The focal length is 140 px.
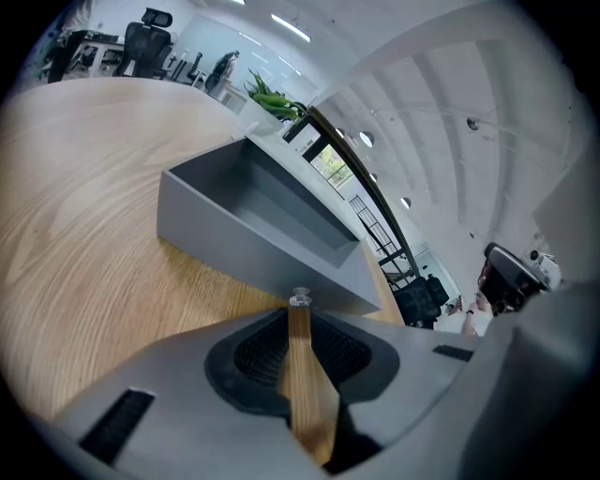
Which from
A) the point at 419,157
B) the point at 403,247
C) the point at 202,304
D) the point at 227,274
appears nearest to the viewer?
the point at 202,304

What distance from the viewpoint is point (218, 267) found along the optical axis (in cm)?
11.0

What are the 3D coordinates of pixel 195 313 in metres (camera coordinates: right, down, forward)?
(-0.075, 0.053, 0.082)

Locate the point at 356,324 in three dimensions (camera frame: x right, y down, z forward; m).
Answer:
(0.033, 0.049, 0.071)

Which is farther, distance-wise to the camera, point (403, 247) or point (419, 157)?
point (419, 157)

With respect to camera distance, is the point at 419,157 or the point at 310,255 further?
the point at 419,157

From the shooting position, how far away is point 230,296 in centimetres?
10.9

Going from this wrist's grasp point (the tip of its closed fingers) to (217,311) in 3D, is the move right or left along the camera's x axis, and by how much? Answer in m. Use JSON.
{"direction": "left", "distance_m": 0.072}

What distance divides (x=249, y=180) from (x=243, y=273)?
5.24 inches

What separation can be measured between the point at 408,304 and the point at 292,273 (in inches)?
75.52

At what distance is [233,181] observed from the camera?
0.172 meters

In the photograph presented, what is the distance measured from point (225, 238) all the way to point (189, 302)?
0.056 m

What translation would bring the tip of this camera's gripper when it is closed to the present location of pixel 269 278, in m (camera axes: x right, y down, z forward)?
(-0.034, -0.020, 0.008)

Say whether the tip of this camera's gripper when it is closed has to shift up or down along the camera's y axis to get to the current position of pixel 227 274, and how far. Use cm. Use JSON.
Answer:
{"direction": "up", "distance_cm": 2.3}

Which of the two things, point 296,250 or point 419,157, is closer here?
point 296,250

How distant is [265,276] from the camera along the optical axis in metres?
0.115

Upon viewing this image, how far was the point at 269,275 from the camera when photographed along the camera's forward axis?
4.48 inches

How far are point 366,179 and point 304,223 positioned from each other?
0.826 m

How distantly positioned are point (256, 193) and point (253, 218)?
0.046 meters

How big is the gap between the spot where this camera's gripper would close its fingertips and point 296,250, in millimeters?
97

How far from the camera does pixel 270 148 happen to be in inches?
5.81

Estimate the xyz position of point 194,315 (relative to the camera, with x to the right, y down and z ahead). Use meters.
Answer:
(-0.075, 0.054, 0.081)

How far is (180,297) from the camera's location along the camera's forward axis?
3.14 inches

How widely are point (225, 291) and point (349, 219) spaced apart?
0.204 meters

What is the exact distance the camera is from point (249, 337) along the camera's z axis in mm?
64

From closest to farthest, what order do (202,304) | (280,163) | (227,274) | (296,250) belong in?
(202,304), (227,274), (280,163), (296,250)

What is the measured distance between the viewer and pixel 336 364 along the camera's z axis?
7.0 cm
